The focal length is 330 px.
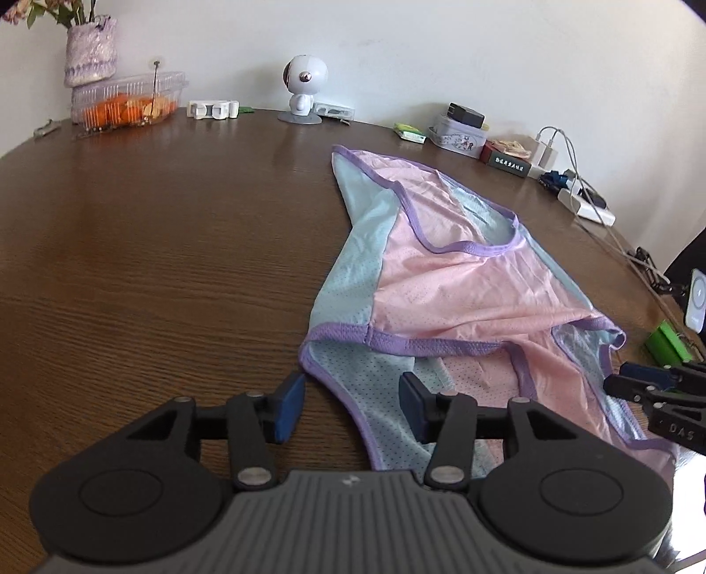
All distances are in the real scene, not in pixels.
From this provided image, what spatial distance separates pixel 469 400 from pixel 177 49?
31.25 inches

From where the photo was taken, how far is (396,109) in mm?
616

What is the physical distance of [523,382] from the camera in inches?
7.46

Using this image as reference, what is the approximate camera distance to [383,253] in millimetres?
253

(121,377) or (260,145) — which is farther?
(260,145)

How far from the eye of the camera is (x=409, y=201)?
1.079 feet

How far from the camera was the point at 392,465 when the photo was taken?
139mm

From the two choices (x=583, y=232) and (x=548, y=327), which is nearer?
(x=548, y=327)

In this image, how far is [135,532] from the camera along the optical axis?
3.6 centimetres

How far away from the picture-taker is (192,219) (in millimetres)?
261

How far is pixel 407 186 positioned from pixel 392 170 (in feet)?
0.130

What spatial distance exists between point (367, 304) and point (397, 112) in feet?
1.924

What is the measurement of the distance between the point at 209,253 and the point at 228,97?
543 mm

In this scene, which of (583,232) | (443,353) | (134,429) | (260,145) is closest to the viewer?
(134,429)

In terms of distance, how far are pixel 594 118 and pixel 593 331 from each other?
70.1 centimetres

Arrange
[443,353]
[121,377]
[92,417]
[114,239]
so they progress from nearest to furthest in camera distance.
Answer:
[92,417]
[121,377]
[443,353]
[114,239]

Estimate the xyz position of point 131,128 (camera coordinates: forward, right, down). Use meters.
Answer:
(0.430, -0.394, -0.300)

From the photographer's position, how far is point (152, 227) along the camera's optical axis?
9.59 inches

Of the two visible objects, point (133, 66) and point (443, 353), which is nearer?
point (443, 353)

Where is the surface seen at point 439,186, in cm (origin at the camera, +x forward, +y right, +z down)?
(41.2, 11.5, -14.8)

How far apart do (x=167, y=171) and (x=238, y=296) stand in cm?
23.2

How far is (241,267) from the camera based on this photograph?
0.229 metres

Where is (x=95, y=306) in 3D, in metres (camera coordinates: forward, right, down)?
(0.173, -0.174, 0.006)
